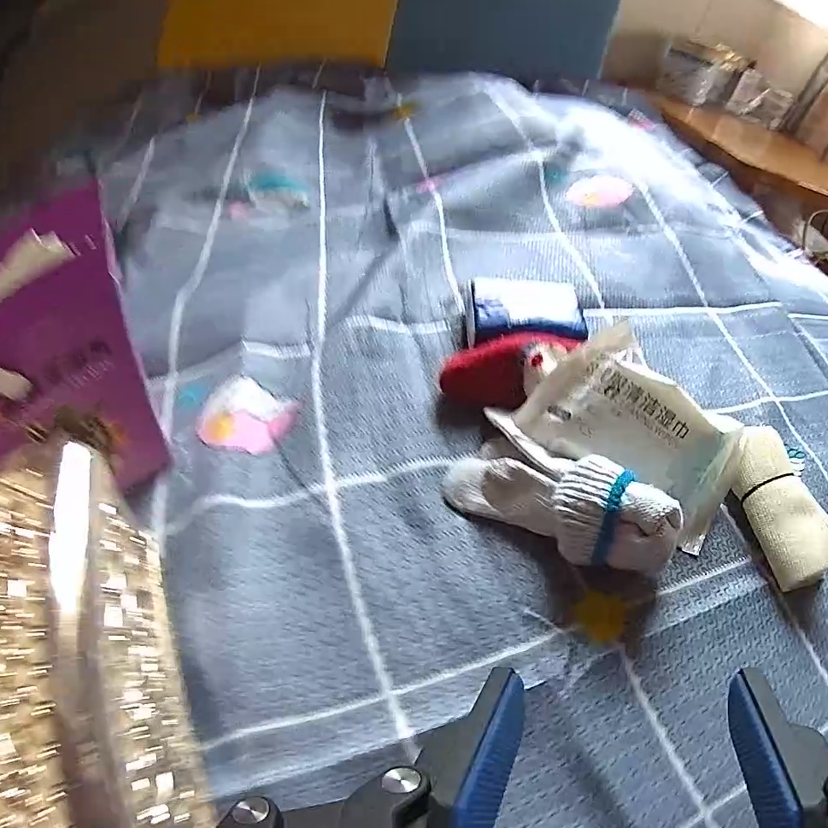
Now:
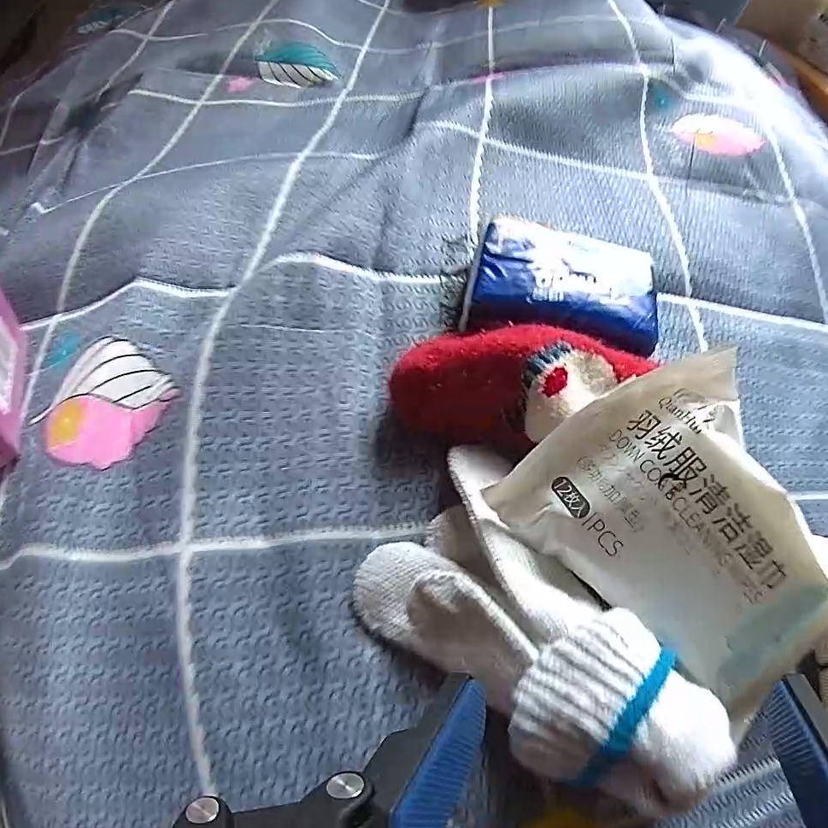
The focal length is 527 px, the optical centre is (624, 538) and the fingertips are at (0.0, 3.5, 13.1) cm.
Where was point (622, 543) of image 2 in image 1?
[592, 428]
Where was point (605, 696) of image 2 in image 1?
[599, 485]
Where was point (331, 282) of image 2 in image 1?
[384, 334]
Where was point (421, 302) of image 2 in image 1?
[438, 337]
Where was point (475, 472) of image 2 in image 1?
[502, 414]
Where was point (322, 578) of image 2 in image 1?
[424, 488]
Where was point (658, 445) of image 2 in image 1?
[599, 375]
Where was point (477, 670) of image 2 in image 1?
[529, 511]
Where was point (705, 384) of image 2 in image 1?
[618, 342]
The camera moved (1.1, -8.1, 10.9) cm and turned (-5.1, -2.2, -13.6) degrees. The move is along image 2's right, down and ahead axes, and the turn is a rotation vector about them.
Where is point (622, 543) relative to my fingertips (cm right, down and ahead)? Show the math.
Match in image 1: (592, 428)
Lens distortion: small
Corrected for the turn = (592, 428) rotated by (5.1, 2.2, 13.6) degrees = (645, 376)
Parallax in y = 376 - 543 = -167 px
Pixels from centre = 376 - 538 = -162 px
Depth = (focal length * move down - pixels from centre * move ahead) / parallax = (527 * (-8.1) - (-162) * 10.9) / (-167) = (-4268.7 - (-1765.8)) / (-167) = -2502.9 / (-167) = 15.0 cm
Right of the camera = (x - centre x) * depth / focal length = (622 - 624) * 15.0 / 527 = -0.1 cm
Down from the camera = (y - centre y) * depth / focal length = (543 - 538) * 15.0 / 527 = 0.1 cm
Offset = (right, down, depth) - fingertips = (-0.1, 0.1, 15.0) - (0.0, 3.5, 13.1) = (-0.1, -3.4, 1.9) cm
Between the fingers? no
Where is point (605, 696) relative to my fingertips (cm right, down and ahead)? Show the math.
Match in image 1: (599, 485)
Lens distortion: small
Corrected for the turn = (599, 485) rotated by (5.1, 2.2, 13.6) degrees = (638, 435)
Parallax in y = 435 - 696 = -261 px
Pixels from centre = 435 - 538 = -103 px
Depth = (focal length * move down - pixels from centre * move ahead) / parallax = (527 * (-8.1) - (-103) * 10.9) / (-261) = (-4268.7 - (-1122.7)) / (-261) = -3146 / (-261) = 12.1 cm
Right of the camera = (x - centre x) * depth / focal length = (605 - 624) * 12.1 / 527 = -0.4 cm
Down from the camera = (y - centre y) * depth / focal length = (696 - 538) * 12.1 / 527 = 3.6 cm
Offset = (right, down, depth) - fingertips = (-0.4, 3.6, 12.1) - (0.0, 3.5, 13.1) = (-0.4, 0.1, -1.0) cm
Between the fingers? yes
